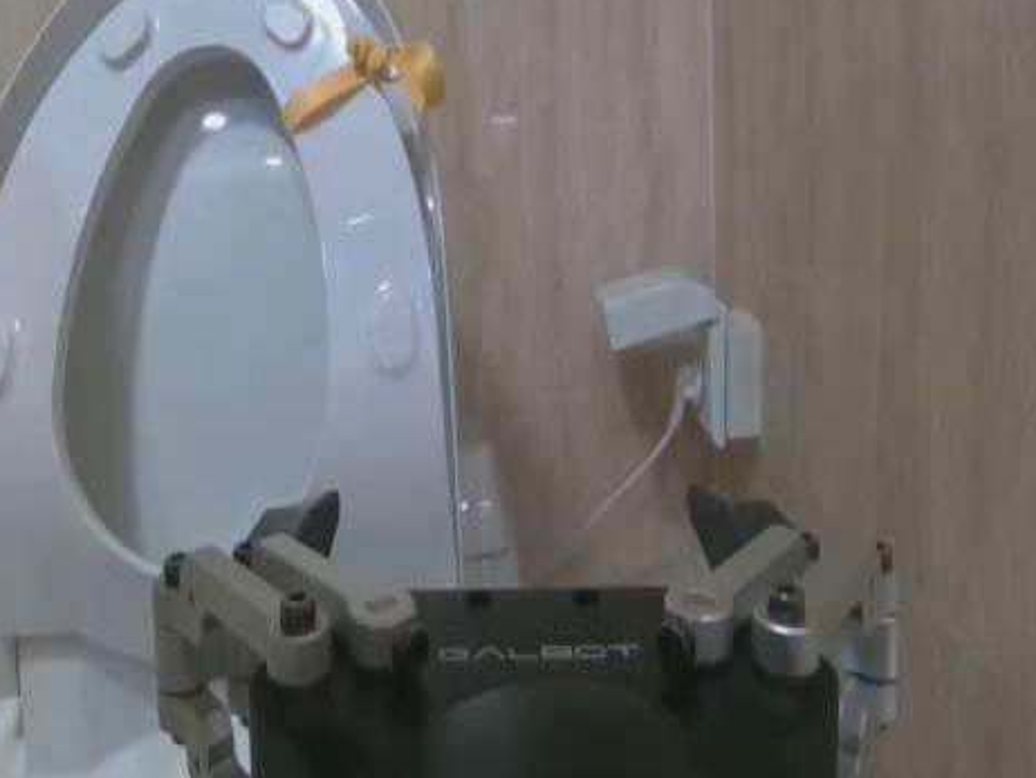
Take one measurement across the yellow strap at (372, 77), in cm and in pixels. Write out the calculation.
Actual size ≈ 10.7 cm
Opposite edges: (299, 90), (440, 67)
Size in the image = sqrt((440 - 299)^2 + (90 - 67)^2) = 143 px
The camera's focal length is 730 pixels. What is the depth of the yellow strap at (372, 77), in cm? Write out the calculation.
Depth = focal length * actual size / size in the image = 730 * 10.7 / 143 = 54.6 cm
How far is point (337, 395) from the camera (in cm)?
47.6
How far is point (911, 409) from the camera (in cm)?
43.7
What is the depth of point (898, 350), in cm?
45.1
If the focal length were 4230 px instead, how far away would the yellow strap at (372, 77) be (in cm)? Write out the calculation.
Depth = focal length * actual size / size in the image = 4230 * 10.7 / 143 = 316.5 cm
